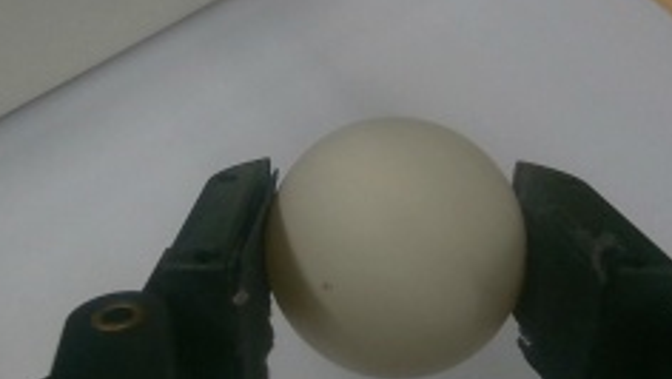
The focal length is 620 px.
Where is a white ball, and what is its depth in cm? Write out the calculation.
Location: (394, 220)
Endpoints: (394, 121), (394, 377)
Size in the image = 377 - 121 = 256 px
Physical size ≈ 3.8 cm
Depth = focal length · physical size / size in the image = 620 · 3.8 / 256 = 9.2 cm
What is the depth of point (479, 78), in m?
0.30
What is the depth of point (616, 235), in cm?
7.8
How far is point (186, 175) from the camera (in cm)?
27.0
